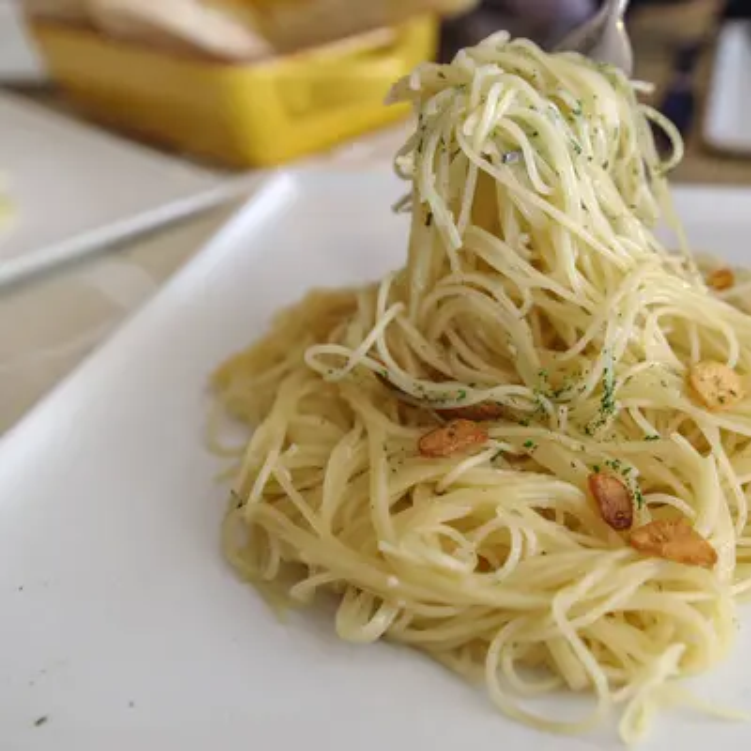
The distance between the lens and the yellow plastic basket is 71.4 cm.
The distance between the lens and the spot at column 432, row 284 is 51.7 cm.
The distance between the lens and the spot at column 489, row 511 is 48.4 cm.
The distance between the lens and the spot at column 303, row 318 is 57.1 cm.
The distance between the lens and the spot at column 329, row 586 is 48.0 cm.
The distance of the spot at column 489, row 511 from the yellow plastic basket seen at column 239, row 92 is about 33.1 cm.
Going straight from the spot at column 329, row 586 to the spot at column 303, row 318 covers 13.6 cm.
